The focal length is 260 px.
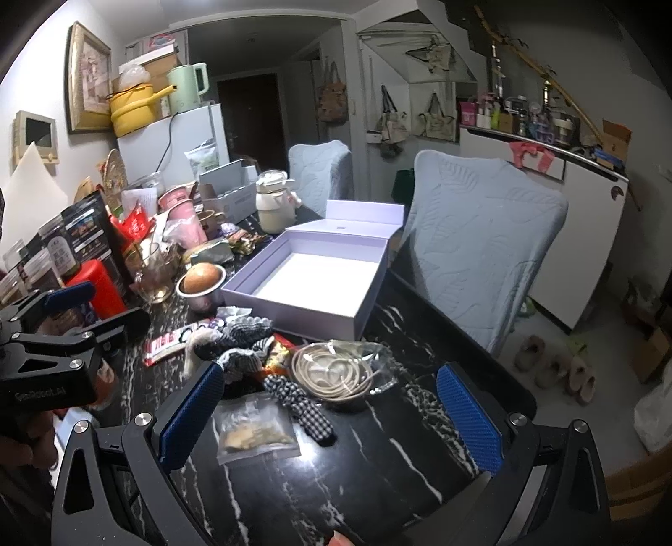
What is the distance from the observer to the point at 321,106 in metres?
2.012

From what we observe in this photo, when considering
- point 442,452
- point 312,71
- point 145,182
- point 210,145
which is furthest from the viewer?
point 312,71

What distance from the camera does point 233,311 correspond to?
34.9 centimetres

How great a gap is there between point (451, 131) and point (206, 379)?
2802 millimetres

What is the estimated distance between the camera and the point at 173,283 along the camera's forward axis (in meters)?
0.519

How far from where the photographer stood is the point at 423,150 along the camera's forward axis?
61.5cm

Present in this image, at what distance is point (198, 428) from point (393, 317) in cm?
34.0

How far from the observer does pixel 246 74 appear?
8.767 feet

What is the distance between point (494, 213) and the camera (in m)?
0.493

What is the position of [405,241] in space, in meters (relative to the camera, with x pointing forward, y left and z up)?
(0.720, -0.214, 0.132)

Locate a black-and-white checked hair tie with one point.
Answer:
(300, 403)

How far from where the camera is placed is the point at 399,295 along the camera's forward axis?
427mm

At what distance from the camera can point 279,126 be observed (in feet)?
10.965

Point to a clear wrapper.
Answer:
(336, 370)

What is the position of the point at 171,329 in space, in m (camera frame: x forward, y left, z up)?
(0.398, 0.287, -0.077)

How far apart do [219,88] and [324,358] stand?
4.091 metres

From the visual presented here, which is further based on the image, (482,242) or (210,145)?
(210,145)

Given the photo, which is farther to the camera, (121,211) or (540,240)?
(121,211)

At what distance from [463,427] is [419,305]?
1.106ft
